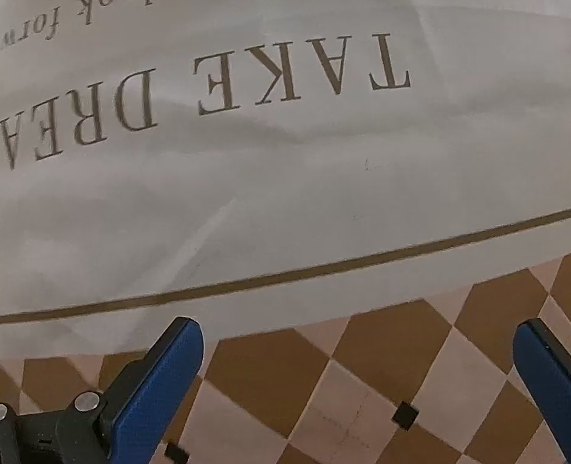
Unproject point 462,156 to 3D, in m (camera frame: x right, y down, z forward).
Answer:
(0.081, -0.035, 0.157)

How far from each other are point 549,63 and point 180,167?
0.655 ft

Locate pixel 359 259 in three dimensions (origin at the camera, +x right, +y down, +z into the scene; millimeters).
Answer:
(32, 12, 160)

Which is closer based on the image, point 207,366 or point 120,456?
point 120,456

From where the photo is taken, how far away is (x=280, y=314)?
0.532 feet

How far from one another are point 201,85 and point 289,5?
55 millimetres

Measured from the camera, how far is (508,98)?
0.509 feet

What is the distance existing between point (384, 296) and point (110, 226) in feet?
0.419

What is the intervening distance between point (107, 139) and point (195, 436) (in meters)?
0.148

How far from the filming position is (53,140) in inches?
6.11

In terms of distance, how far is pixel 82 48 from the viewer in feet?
0.498

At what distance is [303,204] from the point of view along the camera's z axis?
15.9cm

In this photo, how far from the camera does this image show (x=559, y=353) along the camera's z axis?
75 millimetres

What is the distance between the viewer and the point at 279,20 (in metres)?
0.152

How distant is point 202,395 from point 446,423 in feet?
0.412

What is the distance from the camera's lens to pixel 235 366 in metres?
0.164

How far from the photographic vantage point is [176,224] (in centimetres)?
15.9

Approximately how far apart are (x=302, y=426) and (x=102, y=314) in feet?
0.358

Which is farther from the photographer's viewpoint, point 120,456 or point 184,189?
point 184,189

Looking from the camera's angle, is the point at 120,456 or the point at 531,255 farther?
the point at 531,255

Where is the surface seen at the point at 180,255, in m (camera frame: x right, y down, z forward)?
(-0.046, 0.010, 0.160)
